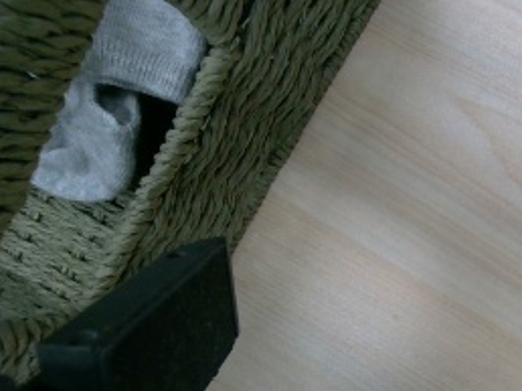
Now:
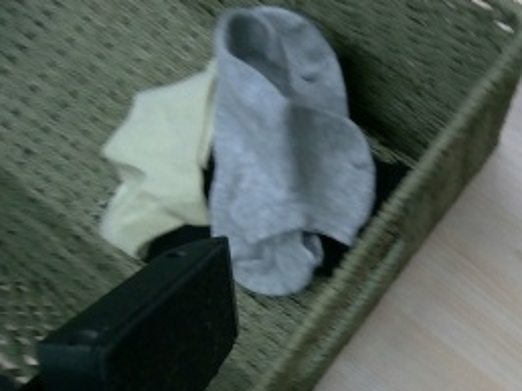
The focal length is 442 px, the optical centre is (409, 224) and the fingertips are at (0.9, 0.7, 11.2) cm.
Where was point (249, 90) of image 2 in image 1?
out of view
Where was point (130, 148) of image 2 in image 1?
out of view
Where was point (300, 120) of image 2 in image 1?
out of view
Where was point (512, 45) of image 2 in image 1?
out of view
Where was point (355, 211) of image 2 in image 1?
[181, 46]
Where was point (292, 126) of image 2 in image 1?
out of view
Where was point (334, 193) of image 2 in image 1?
[148, 25]
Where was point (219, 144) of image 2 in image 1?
out of view
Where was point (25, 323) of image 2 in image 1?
out of view
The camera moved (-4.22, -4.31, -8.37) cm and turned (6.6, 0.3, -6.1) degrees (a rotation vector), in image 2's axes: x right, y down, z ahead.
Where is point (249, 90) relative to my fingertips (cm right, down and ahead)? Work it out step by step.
In image 1: out of view, so can't triangulate
Depth by eye ≈ 22.9 cm
Right of the camera = (x - centre x) · depth / focal length = (249 - 409) · 22.9 / 442 = -8.3 cm
Down from the camera = (y - centre y) · depth / focal length = (90 - 224) · 22.9 / 442 = -6.9 cm
Offset = (right, down, depth) - fingertips = (-8.3, -6.9, 22.9) - (0.9, 0.7, 11.2) = (-9.2, -7.6, 11.7) cm
Between the fingers? no
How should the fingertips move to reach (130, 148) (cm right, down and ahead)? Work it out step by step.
In image 1: out of view, so can't triangulate
Depth by eye ≈ 26.1 cm
Right of the camera ≈ -16.7 cm
Down from the camera ≈ -4.5 cm
Offset = (right, down, depth) - fingertips = (-16.7, -4.5, 26.1) - (0.9, 0.7, 11.2) = (-17.6, -5.2, 14.9) cm
Between the fingers? no
